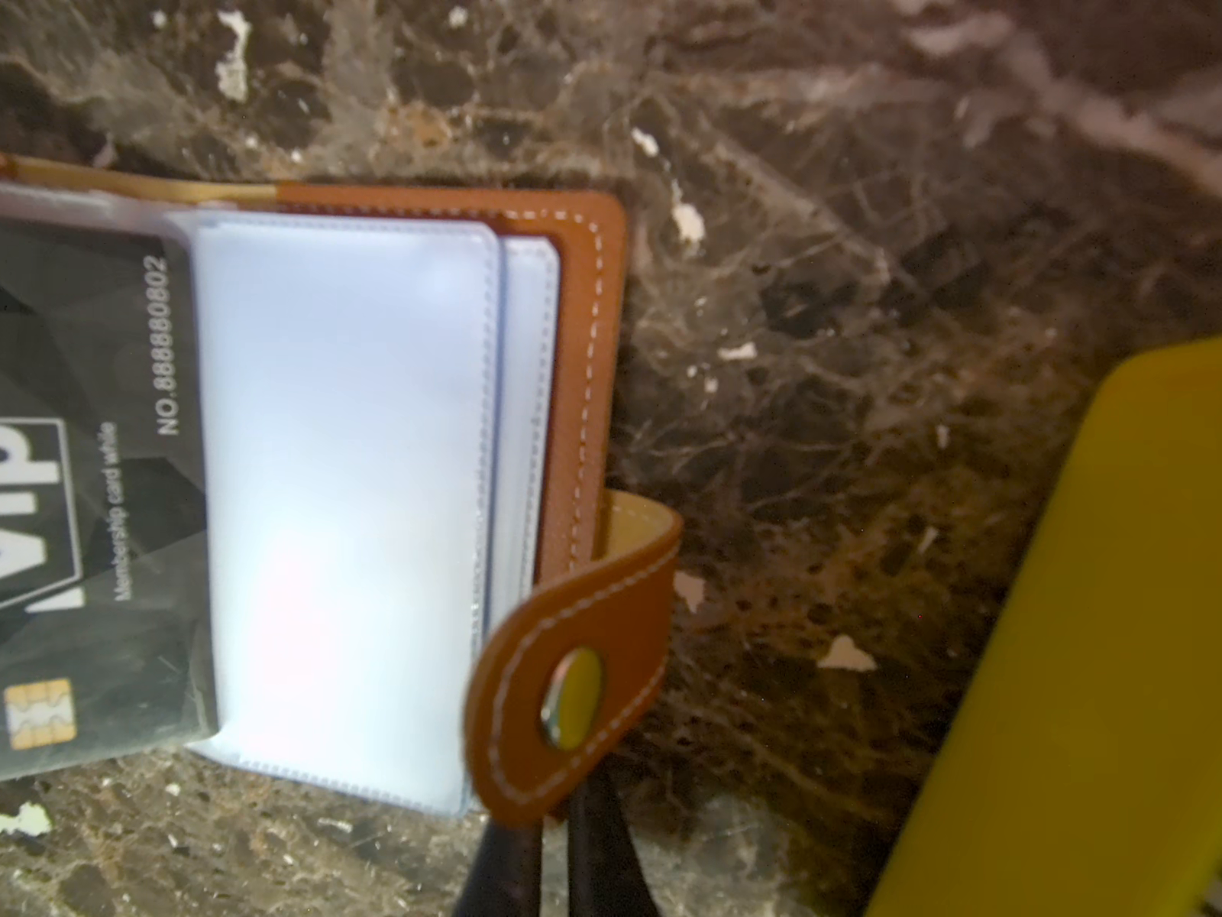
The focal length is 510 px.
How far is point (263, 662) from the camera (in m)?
0.094
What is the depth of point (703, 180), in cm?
7.7
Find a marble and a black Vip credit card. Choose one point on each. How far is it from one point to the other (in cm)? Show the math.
Marble: pixel (931, 221), depth ≈ 7.3 cm
Black Vip credit card: pixel (19, 590), depth ≈ 8.2 cm
Difference in the image plane ≈ 14.8 cm
Depth difference = 8.2 - 7.3 = 0.9 cm
Distance = √(difference in the image plane² + depth difference²) = √(14.8² + 0.9²) = 14.8 cm
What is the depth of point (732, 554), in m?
0.086
